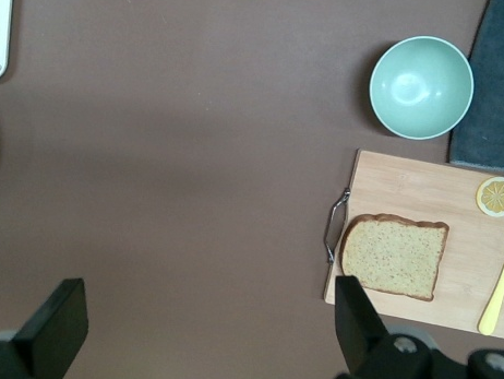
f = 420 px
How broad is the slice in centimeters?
14.6 cm
